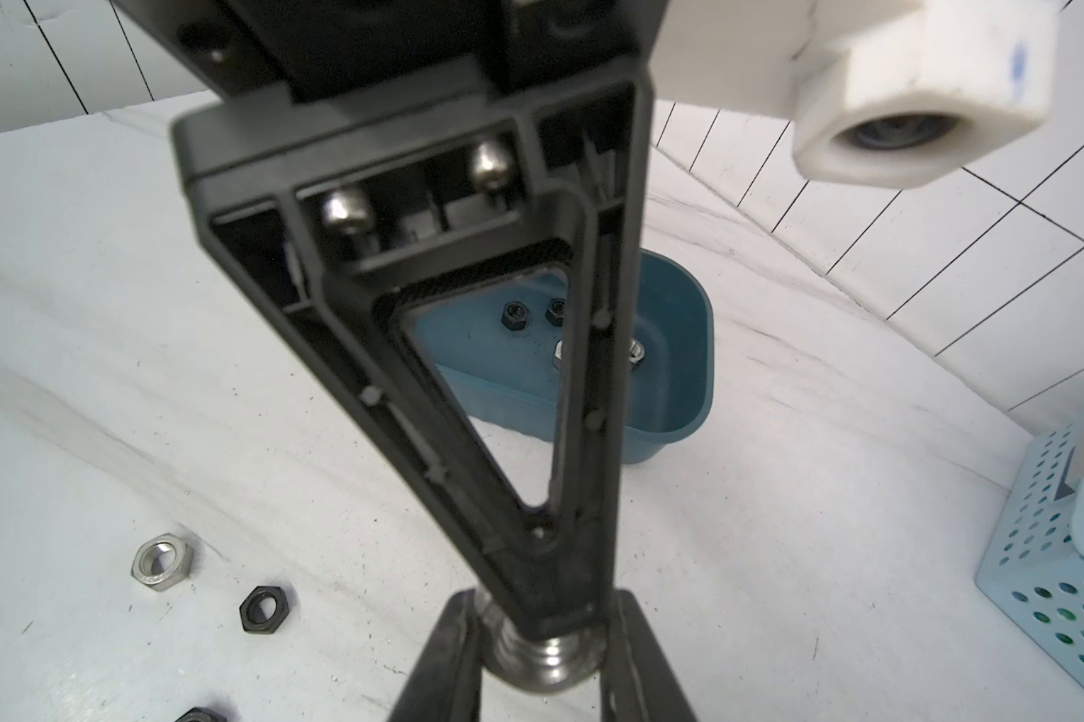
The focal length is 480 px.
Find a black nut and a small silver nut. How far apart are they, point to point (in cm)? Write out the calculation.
Black nut: at (259, 624), depth ~ 25.1 cm
Small silver nut: at (160, 568), depth ~ 26.3 cm
Offset across the image ~ 6.6 cm
Depth offset = 26.3 - 25.1 = 1.2 cm
Distance = sqrt(offset across the image**2 + depth offset**2) = sqrt(6.6**2 + 1.2**2) = 6.7 cm
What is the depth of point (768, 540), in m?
0.344
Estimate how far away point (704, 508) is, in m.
0.348
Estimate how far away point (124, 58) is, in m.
0.489
